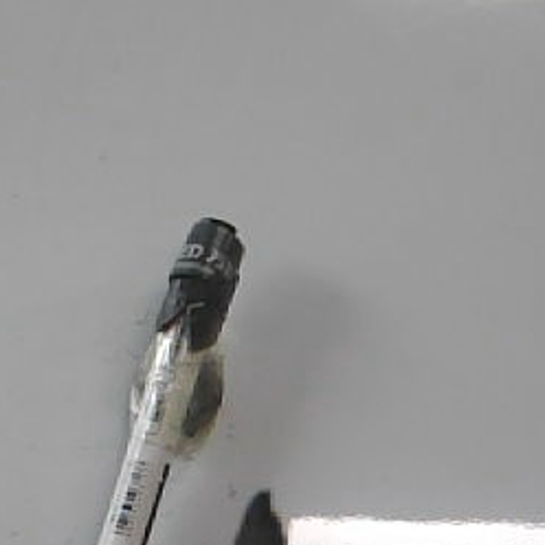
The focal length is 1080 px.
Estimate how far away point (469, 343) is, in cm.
37.0
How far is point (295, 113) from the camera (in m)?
0.387
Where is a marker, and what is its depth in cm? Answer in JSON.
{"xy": [157, 436], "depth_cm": 34.0}
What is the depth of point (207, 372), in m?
0.353
